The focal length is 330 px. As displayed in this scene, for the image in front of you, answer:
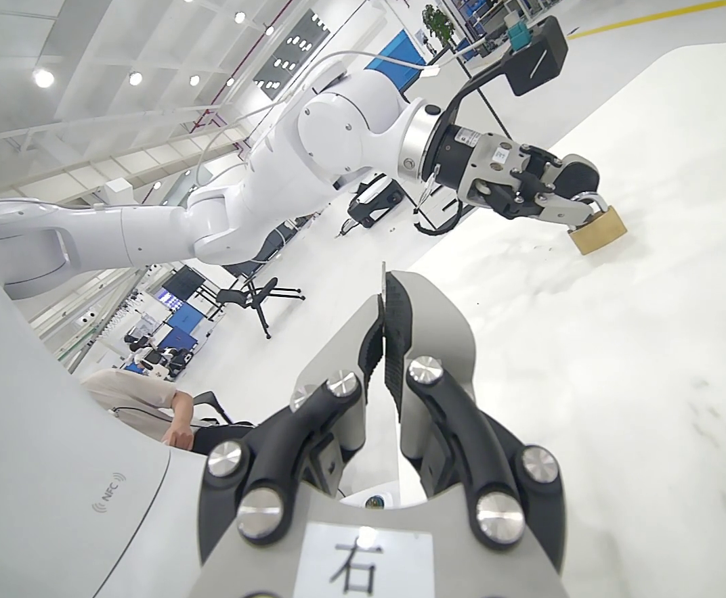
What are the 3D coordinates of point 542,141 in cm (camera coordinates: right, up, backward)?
(124.4, 110.0, -219.0)

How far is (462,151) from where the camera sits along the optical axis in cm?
29.3

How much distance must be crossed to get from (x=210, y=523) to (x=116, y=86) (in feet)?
18.296

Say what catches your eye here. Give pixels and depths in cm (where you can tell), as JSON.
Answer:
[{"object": "key", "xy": [384, 276]}, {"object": "brass padlock", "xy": [599, 230], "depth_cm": 30.0}]

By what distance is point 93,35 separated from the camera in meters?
3.033

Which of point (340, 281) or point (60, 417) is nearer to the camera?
point (60, 417)

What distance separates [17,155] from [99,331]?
2294mm

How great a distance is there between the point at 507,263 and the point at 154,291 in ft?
16.968

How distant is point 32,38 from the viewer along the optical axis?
8.474ft

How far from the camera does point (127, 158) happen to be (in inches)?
189.35

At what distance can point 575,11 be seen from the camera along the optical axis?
367.0 centimetres

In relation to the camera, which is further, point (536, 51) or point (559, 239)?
point (559, 239)

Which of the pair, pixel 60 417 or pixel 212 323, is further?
pixel 212 323

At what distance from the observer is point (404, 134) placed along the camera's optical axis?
29.2cm

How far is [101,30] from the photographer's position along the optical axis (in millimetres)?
3057

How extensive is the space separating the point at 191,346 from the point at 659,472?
16.691 feet

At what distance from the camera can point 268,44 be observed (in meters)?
5.245

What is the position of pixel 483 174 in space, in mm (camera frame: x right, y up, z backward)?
(107, 111, -284)
